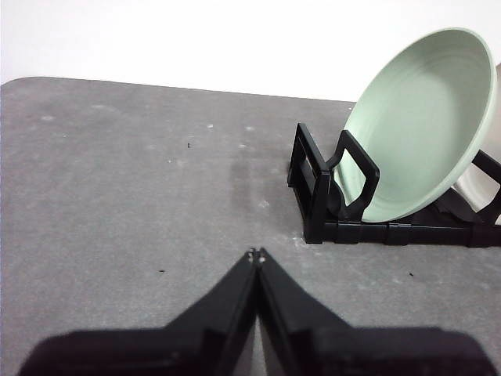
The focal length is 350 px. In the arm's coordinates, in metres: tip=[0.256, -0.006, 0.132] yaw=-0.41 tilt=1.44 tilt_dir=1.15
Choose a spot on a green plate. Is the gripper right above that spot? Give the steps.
Green plate: at (419, 125)
Spot straight below the gripper: below the picture
Offset right in the picture ≈ 0.166 m
Offset up in the picture ≈ 0.241 m
Picture right, in the arm's axes = (cos(yaw), sin(yaw)) = (cos(-0.41), sin(-0.41)) = (0.917, -0.399)
Picture up, in the arm's axes = (-sin(yaw), cos(yaw)) = (0.399, 0.917)
Move = offset right × picture right + offset up × picture up = 0.166 × (0.917, -0.399) + 0.241 × (0.399, 0.917) = (0.248, 0.155) m
Target = tip + move = (0.256, -0.006) + (0.248, 0.155) = (0.504, 0.149) m
Length of the move = √(0.248² + 0.155²) = 0.292 m
Lined up (within 0.02 m)? 0.292 ≥ 0.02, so no
